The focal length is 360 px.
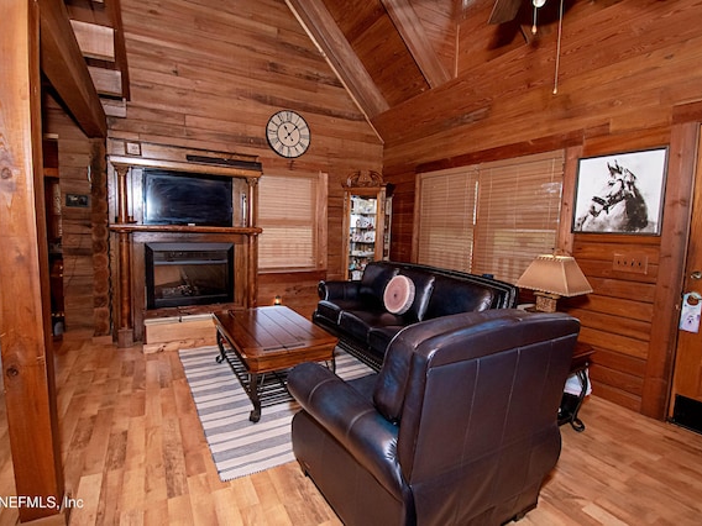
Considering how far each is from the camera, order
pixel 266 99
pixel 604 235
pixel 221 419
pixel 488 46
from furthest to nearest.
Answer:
pixel 266 99, pixel 488 46, pixel 604 235, pixel 221 419

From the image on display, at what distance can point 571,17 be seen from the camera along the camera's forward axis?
296cm

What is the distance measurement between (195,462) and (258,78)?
4.42 metres

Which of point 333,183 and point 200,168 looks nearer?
point 200,168

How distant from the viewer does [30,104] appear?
54.7 inches

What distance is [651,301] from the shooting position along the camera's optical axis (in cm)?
276

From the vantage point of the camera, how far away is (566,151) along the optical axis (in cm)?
327

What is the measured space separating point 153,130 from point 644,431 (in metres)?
5.38

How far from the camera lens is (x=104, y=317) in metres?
4.07

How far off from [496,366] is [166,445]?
6.65ft

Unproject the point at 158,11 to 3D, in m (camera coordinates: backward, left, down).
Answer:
(-4.05, 2.18, -2.85)

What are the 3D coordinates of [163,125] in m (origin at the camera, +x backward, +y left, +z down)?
(-4.22, 2.21, -1.62)

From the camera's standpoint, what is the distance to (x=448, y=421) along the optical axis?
1.24m

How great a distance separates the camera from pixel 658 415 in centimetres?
273

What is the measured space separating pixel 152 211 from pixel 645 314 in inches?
189

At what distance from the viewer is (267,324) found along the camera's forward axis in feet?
10.2

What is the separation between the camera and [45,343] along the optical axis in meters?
1.48

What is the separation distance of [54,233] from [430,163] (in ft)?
19.9

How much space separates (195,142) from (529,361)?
436cm

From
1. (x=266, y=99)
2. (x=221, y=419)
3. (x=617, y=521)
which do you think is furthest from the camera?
(x=266, y=99)

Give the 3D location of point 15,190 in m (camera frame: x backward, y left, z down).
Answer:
(-1.37, 1.30, -0.28)

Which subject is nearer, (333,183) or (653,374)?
(653,374)
